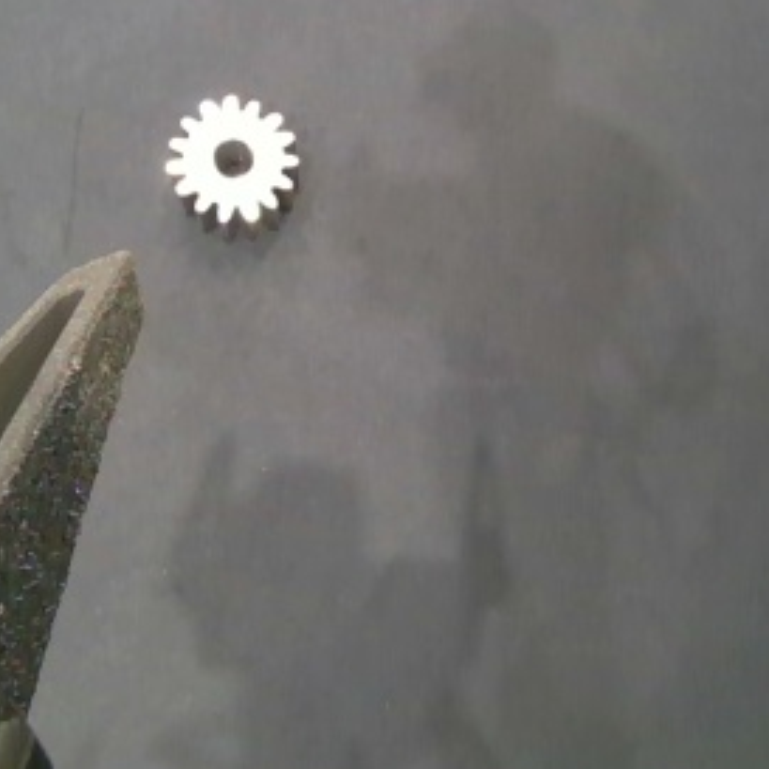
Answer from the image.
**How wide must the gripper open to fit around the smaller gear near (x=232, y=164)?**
roughly 49 millimeters

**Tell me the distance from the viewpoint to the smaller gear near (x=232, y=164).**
roughly 370 millimeters

